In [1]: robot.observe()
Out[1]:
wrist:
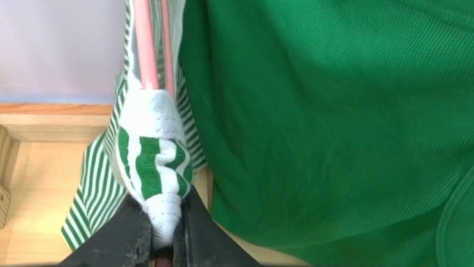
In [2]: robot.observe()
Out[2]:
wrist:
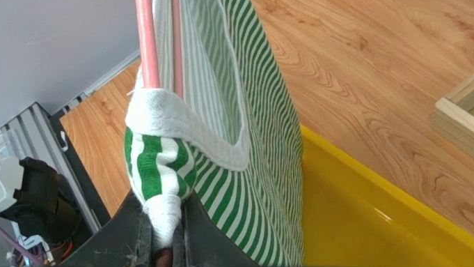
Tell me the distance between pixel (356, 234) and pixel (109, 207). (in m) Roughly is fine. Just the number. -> 0.36
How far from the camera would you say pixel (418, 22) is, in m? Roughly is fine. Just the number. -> 0.71
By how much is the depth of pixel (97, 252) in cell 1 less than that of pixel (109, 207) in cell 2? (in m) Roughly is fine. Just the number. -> 0.60
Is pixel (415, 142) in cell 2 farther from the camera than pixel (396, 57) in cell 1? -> Yep.
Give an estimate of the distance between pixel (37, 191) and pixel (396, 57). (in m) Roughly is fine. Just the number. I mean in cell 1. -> 0.48
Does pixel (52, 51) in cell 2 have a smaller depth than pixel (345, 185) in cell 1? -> Nope.
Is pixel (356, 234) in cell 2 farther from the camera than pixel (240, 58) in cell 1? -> Yep.
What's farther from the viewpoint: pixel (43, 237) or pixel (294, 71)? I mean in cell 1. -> pixel (43, 237)
